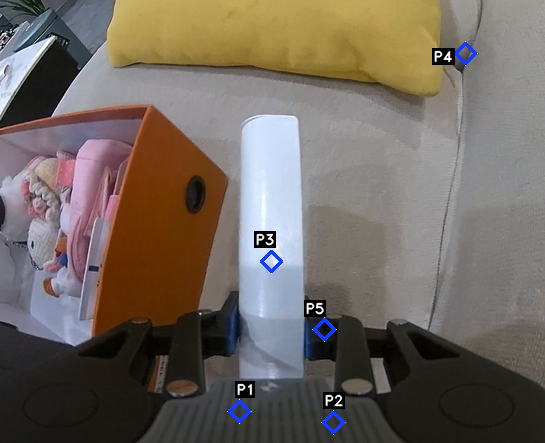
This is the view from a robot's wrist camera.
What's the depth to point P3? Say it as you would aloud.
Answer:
Twelve centimetres.
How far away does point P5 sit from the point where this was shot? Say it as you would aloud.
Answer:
Ten centimetres.
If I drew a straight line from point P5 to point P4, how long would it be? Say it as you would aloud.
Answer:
Twenty-five centimetres.
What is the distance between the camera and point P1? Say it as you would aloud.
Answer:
Five centimetres.
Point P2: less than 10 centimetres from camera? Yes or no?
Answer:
Yes.
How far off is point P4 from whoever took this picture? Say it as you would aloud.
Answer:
Eighteen centimetres.
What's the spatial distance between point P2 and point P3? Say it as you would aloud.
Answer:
Eight centimetres.
